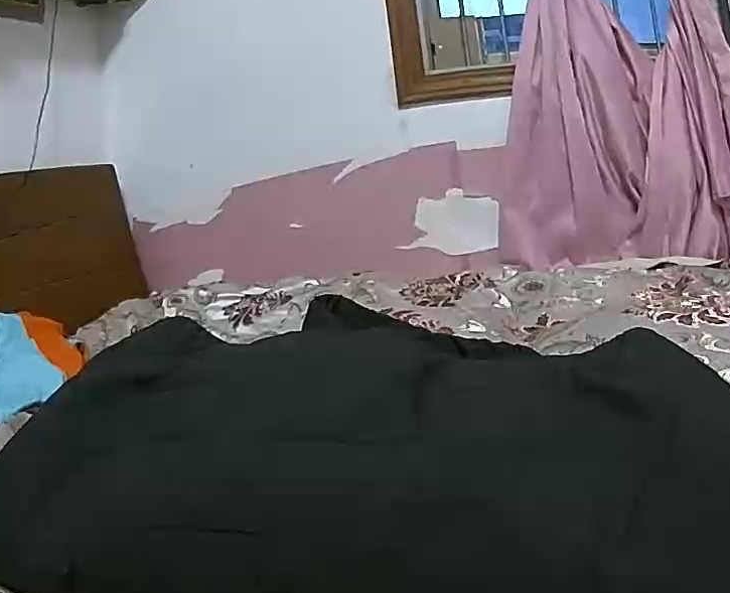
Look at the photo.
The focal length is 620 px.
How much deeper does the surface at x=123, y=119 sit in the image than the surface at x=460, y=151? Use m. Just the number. 0.26
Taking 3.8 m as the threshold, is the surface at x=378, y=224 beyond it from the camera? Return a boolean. False
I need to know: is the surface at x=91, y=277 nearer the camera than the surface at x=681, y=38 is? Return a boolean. False
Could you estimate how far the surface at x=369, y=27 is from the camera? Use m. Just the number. 1.53
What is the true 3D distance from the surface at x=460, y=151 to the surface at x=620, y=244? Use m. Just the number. 0.45
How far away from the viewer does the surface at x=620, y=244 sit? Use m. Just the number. 1.38
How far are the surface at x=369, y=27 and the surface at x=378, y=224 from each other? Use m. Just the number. 0.53
